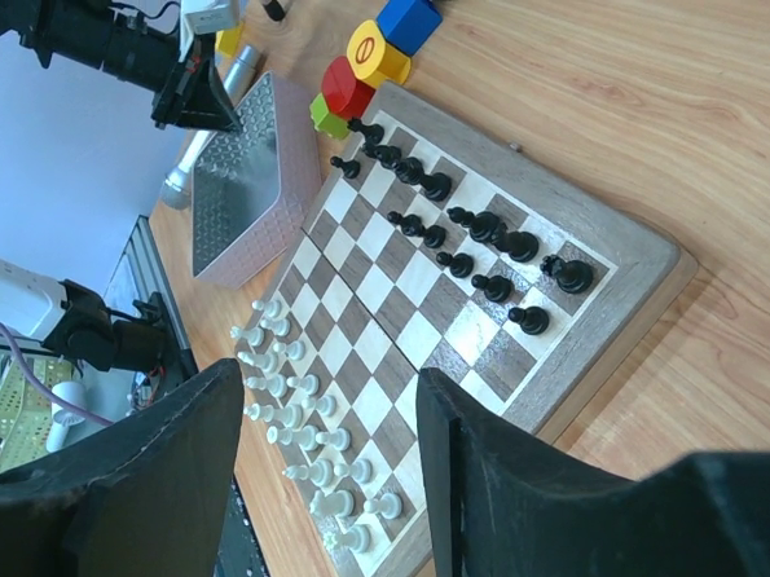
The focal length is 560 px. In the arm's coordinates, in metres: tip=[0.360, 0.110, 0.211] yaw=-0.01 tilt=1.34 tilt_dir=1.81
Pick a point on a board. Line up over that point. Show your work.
Board: pixel (387, 317)
Spot straight below the gripper: (624, 437)
Error right in the picture ≈ -0.138 m
Error up in the picture ≈ 0.094 m
Picture right, in the arm's axes = (cos(yaw), sin(yaw)) = (cos(-0.01), sin(-0.01)) = (1.000, -0.010)
Picture up, in the arm's axes = (-sin(yaw), cos(yaw)) = (0.010, 1.000)
Move = error right × picture right + error up × picture up = -0.138 × (1.000, -0.010) + 0.094 × (0.010, 1.000) = (-0.137, 0.095) m
Target = tip + move = (0.360, 0.110) + (-0.137, 0.095) = (0.223, 0.205) m
Distance to move = √((-0.137)² + 0.095²) = 0.167 m
Lined up to begin with (within 0.02 m)? 0.167 ≥ 0.02, so no
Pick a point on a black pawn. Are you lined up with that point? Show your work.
Black pawn: pixel (531, 317)
Spot straight below the gripper: (624, 437)
Error right in the picture ≈ -0.025 m
Error up in the picture ≈ 0.062 m
Picture right, in the arm's axes = (cos(yaw), sin(yaw)) = (cos(-0.01), sin(-0.01)) = (1.000, -0.010)
Picture up, in the arm's axes = (-sin(yaw), cos(yaw)) = (0.010, 1.000)
Move = error right × picture right + error up × picture up = -0.025 × (1.000, -0.010) + 0.062 × (0.010, 1.000) = (-0.024, 0.062) m
Target = tip + move = (0.360, 0.110) + (-0.024, 0.062) = (0.336, 0.172) m
Distance to move = √((-0.024)² + 0.062²) = 0.066 m
Lined up (within 0.02 m)? 0.066 ≥ 0.02, so no
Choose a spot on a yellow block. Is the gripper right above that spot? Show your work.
Yellow block: pixel (379, 64)
Spot straight below the gripper: (624, 437)
Error right in the picture ≈ -0.130 m
Error up in the picture ≈ 0.309 m
Picture right, in the arm's axes = (cos(yaw), sin(yaw)) = (cos(-0.01), sin(-0.01)) = (1.000, -0.010)
Picture up, in the arm's axes = (-sin(yaw), cos(yaw)) = (0.010, 1.000)
Move = error right × picture right + error up × picture up = -0.130 × (1.000, -0.010) + 0.309 × (0.010, 1.000) = (-0.127, 0.310) m
Target = tip + move = (0.360, 0.110) + (-0.127, 0.310) = (0.233, 0.420) m
Distance to move = √((-0.127)² + 0.310²) = 0.335 m
Lined up (within 0.02 m)? 0.335 ≥ 0.02, so no
